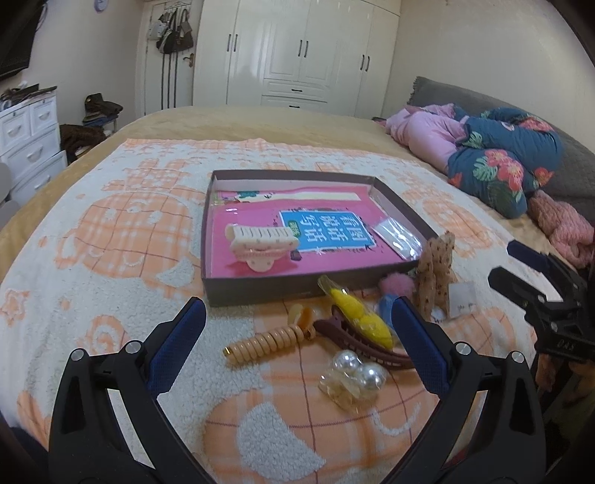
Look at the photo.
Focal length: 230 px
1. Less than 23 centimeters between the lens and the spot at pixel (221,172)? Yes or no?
No.
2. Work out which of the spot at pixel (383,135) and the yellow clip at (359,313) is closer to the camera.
The yellow clip at (359,313) is nearer.
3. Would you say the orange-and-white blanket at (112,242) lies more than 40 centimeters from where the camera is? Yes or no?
No.
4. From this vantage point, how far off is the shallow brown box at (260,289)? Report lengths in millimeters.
It's roughly 194 millimeters from the lens.
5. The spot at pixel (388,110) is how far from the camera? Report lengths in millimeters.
The spot at pixel (388,110) sits about 2467 millimeters away.
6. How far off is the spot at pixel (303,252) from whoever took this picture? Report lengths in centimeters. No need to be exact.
Depth: 27 centimeters.
